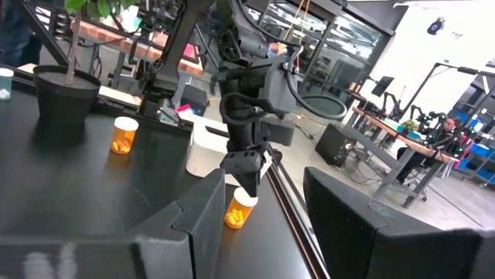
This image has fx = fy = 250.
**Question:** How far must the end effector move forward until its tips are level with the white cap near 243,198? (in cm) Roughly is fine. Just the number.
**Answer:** 30

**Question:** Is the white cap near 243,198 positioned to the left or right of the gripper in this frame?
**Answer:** left

